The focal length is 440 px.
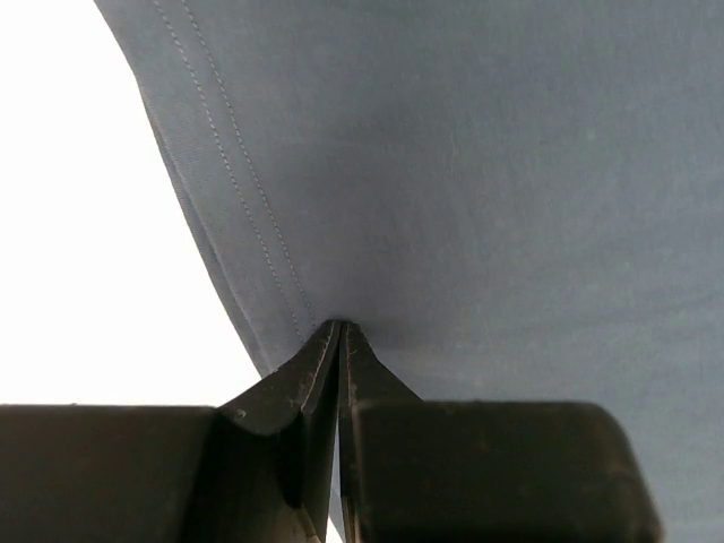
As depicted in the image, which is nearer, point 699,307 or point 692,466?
point 699,307

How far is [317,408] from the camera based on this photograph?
7.5 centimetres

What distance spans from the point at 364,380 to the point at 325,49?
0.083 m

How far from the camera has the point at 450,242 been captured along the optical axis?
0.135 meters

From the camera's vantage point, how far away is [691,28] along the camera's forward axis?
0.363 feet

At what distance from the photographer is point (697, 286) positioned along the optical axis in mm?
141

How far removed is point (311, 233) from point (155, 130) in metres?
0.052

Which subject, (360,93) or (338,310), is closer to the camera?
(360,93)

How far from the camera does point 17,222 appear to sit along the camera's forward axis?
133 millimetres

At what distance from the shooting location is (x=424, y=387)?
0.159 meters

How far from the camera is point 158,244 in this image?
0.136 meters

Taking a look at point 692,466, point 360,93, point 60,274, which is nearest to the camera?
point 360,93

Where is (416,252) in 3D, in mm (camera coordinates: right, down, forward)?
(18, -8, 136)

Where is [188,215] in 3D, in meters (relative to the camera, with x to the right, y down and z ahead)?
(-0.051, -0.019, 0.132)

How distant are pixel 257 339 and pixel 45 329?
0.238 ft

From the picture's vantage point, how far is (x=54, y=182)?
5.05 inches

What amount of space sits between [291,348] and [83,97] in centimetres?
9.5

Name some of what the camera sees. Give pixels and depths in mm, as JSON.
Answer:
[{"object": "stitched hem", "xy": [243, 192], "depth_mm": 129}, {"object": "cloth", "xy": [475, 170], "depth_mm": 126}]
